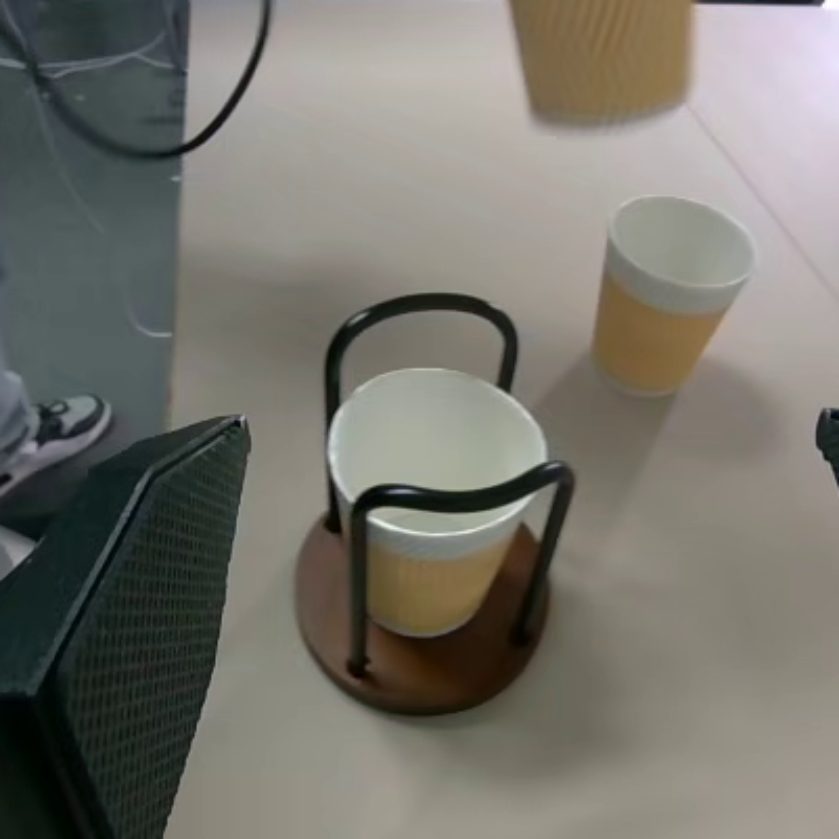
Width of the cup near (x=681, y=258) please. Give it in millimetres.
60
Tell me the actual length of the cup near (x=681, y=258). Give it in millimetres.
99
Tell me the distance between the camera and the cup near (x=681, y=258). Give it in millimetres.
427
